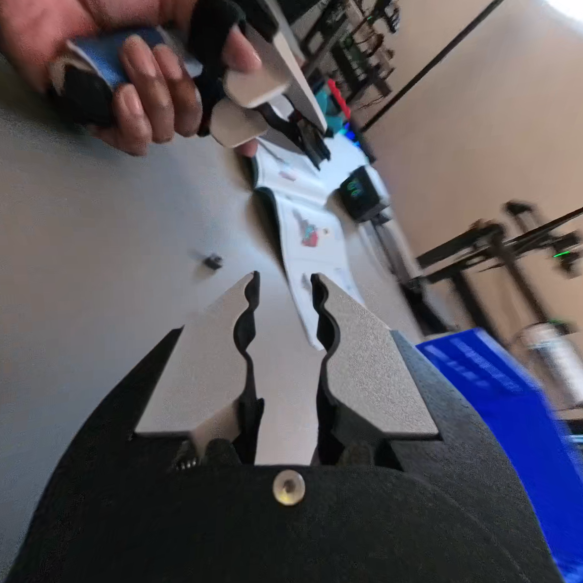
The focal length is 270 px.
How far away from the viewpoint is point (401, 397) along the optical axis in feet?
0.236

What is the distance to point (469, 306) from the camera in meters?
1.945

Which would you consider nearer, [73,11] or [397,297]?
[73,11]

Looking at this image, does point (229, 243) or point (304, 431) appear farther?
point (229, 243)

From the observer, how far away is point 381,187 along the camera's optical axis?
0.478m

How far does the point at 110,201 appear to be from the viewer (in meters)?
0.181

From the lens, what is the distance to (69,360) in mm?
129

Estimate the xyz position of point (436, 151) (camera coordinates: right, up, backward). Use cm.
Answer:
(134.0, 128.3, -256.0)

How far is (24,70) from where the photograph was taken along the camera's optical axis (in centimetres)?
14.4

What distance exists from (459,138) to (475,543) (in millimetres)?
3111

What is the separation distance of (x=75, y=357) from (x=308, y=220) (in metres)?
0.258

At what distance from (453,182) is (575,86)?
0.866 m

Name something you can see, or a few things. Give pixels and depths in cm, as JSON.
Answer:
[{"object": "worktop", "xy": [72, 258], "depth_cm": 15.0}, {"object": "black brick", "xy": [212, 260], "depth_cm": 20.8}]

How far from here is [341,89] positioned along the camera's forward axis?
2.733 meters

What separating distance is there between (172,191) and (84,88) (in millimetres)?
82

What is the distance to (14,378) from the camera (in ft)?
0.373

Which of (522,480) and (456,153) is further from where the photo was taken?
(456,153)

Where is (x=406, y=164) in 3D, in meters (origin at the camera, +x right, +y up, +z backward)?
(1.136, 1.251, -2.739)
